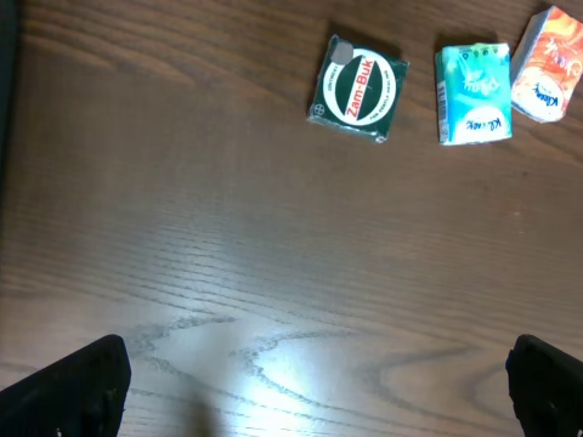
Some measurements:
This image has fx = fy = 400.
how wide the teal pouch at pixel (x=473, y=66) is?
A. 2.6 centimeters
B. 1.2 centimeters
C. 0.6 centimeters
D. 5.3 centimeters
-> D. 5.3 centimeters
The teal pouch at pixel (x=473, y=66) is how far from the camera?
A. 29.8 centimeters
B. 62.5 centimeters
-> A. 29.8 centimeters
